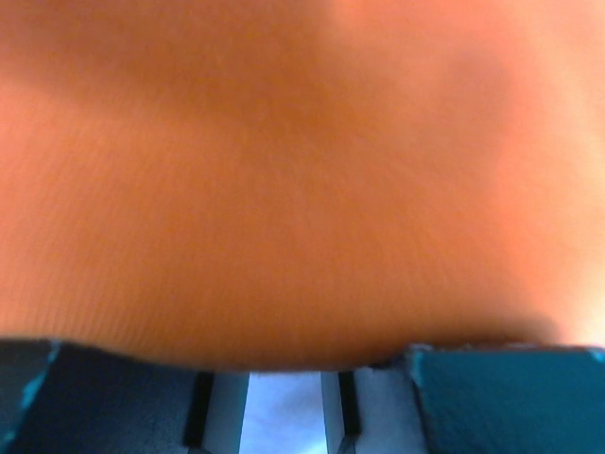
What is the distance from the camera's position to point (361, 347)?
5.5cm

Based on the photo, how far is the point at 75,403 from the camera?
0.133ft

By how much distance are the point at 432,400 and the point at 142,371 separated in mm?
37

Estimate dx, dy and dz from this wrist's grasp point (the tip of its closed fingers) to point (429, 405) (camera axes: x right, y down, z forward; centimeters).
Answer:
(1.8, -0.1, -11.4)

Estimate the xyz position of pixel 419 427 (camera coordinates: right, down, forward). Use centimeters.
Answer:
(1.2, 2.1, 3.8)

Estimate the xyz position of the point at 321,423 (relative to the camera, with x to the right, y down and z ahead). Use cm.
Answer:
(1.0, 9.7, 18.4)

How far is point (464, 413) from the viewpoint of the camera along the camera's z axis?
1.20 inches

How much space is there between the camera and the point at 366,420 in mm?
62

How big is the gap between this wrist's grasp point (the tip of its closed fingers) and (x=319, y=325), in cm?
9.5

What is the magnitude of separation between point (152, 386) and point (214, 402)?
0.132ft

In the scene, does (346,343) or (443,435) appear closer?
(443,435)

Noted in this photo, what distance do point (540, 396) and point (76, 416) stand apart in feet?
0.15

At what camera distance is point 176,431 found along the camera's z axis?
2.67 inches

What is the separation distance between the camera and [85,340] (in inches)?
1.81

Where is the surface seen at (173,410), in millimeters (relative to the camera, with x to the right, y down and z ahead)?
(-22, 31, 62)

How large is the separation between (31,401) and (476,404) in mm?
40

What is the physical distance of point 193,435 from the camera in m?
0.07

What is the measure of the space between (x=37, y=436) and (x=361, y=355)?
40 mm

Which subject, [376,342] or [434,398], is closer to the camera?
[434,398]

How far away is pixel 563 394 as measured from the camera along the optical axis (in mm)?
31

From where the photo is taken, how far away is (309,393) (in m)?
0.18

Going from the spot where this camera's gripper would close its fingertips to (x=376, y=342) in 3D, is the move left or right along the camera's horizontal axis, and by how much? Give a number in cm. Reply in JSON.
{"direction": "right", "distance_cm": 1.7}

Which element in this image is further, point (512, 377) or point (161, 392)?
point (161, 392)
